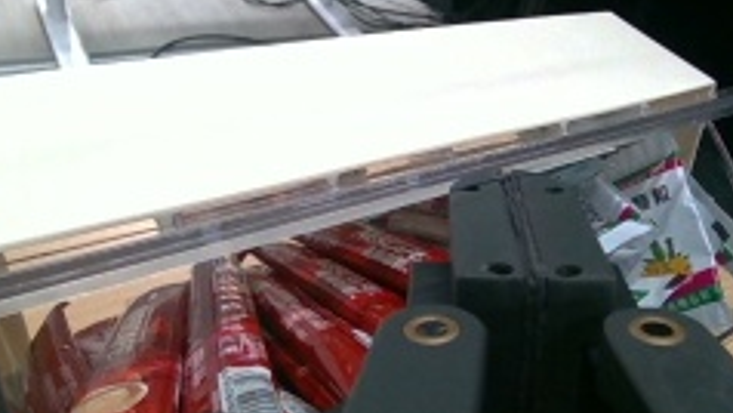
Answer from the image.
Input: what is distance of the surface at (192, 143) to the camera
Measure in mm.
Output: About 183 mm.
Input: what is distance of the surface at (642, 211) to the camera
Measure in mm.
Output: About 254 mm.
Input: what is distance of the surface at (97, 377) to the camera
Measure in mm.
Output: About 170 mm.
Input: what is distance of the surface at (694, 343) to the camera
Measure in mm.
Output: About 70 mm.
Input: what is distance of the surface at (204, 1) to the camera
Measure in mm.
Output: About 2126 mm.
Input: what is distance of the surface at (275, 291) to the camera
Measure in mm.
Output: About 212 mm.
